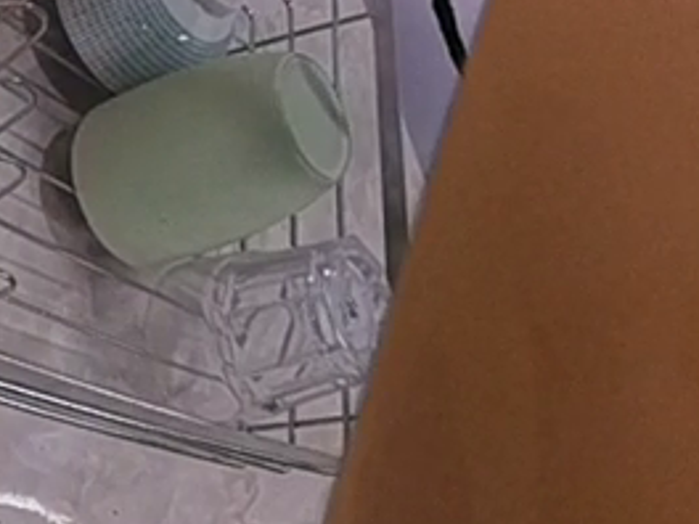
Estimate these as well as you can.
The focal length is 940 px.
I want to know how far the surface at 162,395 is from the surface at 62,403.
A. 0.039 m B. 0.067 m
B. 0.067 m
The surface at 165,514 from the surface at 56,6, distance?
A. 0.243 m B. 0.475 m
A. 0.243 m
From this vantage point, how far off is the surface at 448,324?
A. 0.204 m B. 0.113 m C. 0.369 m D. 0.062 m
D. 0.062 m
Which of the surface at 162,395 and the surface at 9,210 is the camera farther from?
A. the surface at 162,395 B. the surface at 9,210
A. the surface at 162,395
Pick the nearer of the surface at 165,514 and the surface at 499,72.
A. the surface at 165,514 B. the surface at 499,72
B. the surface at 499,72
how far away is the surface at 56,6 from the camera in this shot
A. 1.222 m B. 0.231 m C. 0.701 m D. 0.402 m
D. 0.402 m
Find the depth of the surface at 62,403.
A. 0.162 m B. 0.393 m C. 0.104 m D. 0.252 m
B. 0.393 m
